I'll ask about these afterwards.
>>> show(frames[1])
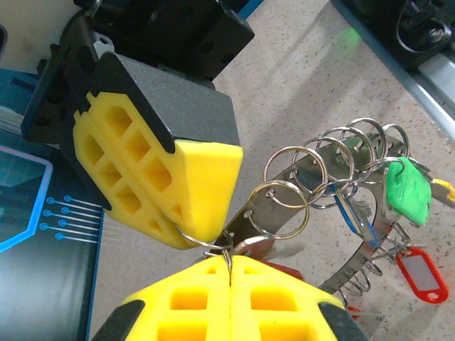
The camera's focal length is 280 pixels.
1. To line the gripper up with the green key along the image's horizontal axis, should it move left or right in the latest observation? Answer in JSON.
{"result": "right"}
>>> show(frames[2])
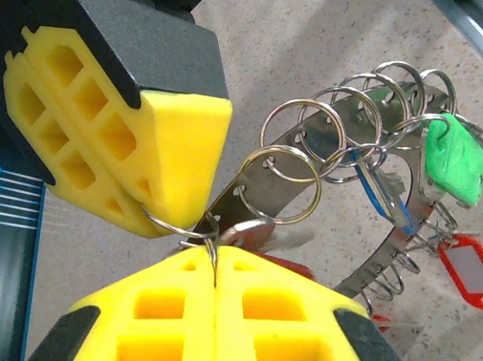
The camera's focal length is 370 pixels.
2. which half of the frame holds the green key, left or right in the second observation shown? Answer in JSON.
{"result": "right"}
